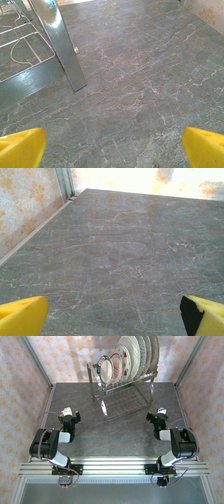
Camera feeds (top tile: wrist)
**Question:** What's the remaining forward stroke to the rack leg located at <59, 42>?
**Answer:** 3.0 in

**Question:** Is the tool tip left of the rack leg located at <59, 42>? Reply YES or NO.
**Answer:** NO

